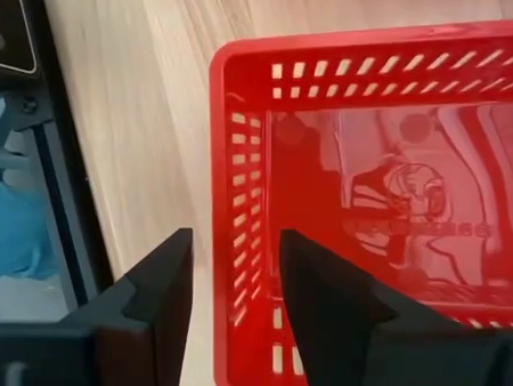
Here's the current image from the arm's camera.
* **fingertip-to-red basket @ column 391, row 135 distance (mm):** 93
